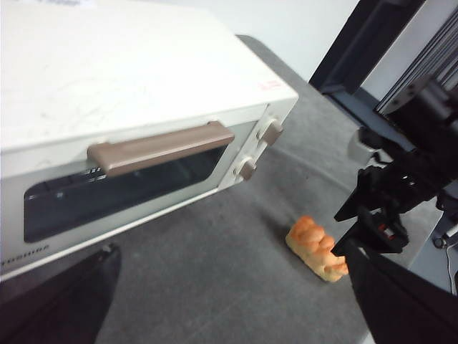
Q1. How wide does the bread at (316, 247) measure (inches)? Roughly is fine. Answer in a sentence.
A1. It measures about 2 inches.

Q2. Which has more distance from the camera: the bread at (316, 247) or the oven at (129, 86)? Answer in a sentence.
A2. The farther one is the bread.

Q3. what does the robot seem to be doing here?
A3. handling bread by a toaster oven

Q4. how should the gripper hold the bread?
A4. gently, without squashing it

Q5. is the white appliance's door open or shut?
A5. it looks shut

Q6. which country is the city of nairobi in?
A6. nairobi is in kenya.

